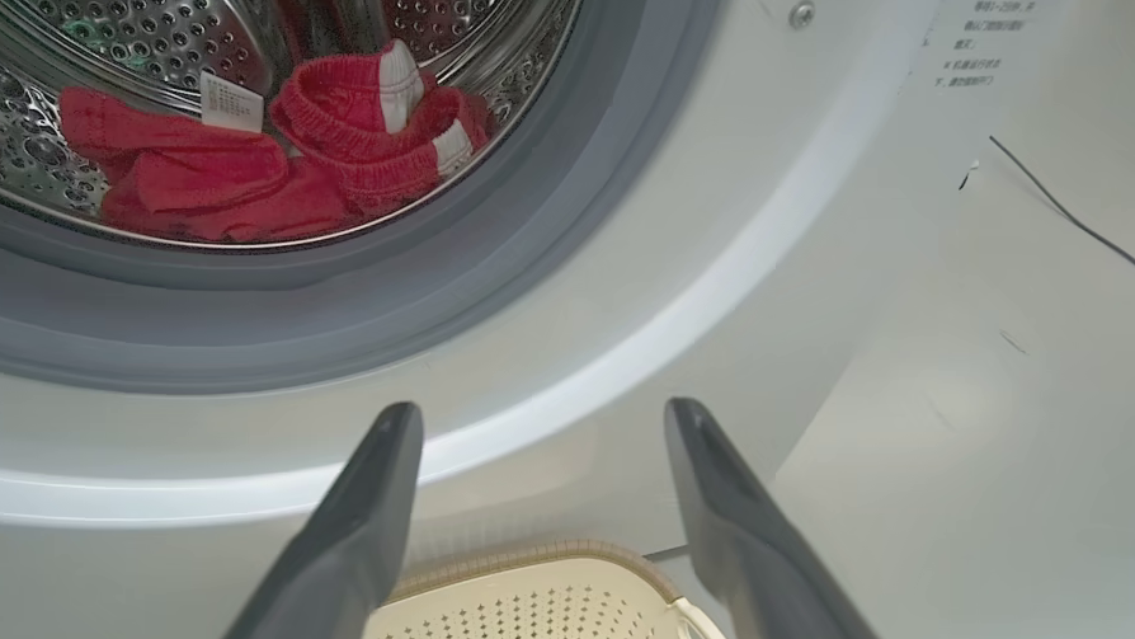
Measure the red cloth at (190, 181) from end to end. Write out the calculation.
Physical size: about 12.1 cm
Opposite edges: (76, 151), (347, 222)
Apparent size = sqrt((347 - 76)^2 + (222 - 151)^2) = 280 px
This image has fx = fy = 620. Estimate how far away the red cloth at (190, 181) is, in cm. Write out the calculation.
Depth = focal length * physical size / apparent size = 620 * 12.1 / 280 = 26.8 cm
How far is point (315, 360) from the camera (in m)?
0.257
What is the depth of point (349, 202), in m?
0.301
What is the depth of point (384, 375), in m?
0.276
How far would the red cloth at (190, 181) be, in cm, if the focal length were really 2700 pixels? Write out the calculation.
Depth = focal length * physical size / apparent size = 2700 * 12.1 / 280 = 116.7 cm
